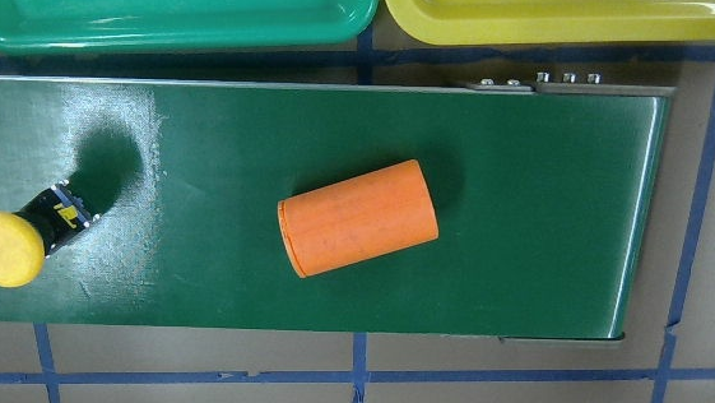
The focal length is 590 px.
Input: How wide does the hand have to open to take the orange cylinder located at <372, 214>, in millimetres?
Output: approximately 45 millimetres
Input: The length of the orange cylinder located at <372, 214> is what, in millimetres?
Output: approximately 83 millimetres
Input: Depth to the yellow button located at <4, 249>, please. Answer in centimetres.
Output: approximately 29.7 centimetres
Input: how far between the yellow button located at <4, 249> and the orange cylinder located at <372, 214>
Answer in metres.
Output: approximately 0.189 metres
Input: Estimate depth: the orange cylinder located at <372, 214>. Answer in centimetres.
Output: approximately 32.2 centimetres
